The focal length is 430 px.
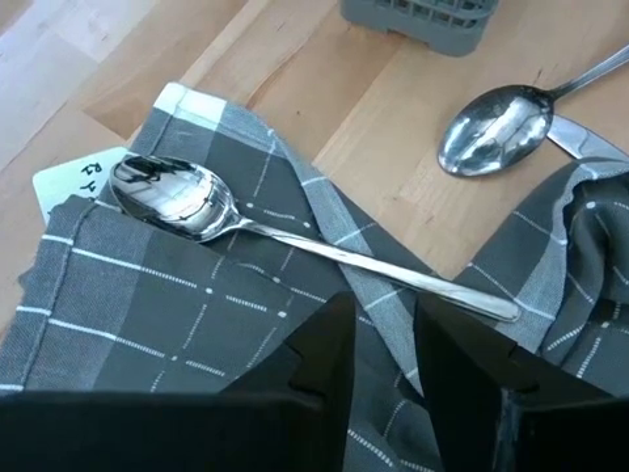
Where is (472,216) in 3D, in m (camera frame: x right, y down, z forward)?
(0.080, -0.010, 0.211)

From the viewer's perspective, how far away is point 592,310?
16.9cm

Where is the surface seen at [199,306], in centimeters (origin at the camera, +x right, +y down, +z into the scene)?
(-4.7, 2.9, 17.8)

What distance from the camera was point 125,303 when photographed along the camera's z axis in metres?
0.182

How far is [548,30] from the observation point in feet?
0.774

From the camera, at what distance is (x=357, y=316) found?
0.626ft

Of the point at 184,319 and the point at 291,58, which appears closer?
the point at 184,319

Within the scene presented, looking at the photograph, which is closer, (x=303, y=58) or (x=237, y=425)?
(x=237, y=425)

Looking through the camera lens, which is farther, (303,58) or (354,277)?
(303,58)

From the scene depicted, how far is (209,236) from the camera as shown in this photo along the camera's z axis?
0.210 m

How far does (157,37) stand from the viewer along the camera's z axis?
258mm

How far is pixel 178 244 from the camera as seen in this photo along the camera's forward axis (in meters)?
0.189

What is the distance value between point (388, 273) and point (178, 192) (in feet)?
0.347

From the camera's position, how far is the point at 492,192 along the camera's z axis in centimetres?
21.4

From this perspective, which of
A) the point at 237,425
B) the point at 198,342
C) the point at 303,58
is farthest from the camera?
the point at 303,58

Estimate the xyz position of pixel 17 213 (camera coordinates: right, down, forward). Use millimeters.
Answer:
(-160, -12, 235)

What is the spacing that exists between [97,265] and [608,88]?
0.892 ft

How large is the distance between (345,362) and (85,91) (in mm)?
245

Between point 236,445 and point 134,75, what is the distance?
10.35 inches

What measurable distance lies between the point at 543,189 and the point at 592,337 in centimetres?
7.1

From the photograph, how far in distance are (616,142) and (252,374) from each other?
0.236 m

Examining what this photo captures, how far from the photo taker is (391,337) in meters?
0.183

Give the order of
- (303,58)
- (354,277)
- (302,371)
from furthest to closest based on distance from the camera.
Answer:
(303,58) > (354,277) > (302,371)
